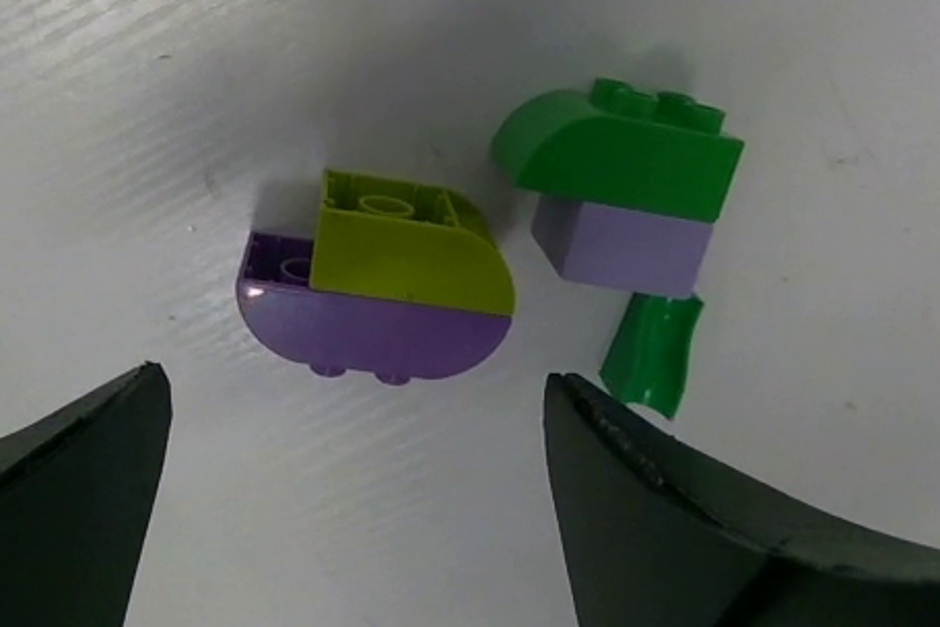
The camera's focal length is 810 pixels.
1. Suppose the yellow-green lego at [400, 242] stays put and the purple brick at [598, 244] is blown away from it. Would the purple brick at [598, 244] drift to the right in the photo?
Yes.
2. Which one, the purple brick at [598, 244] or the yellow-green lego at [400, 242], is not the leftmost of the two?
The purple brick.
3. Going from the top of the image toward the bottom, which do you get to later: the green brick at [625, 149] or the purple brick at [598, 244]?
The purple brick.
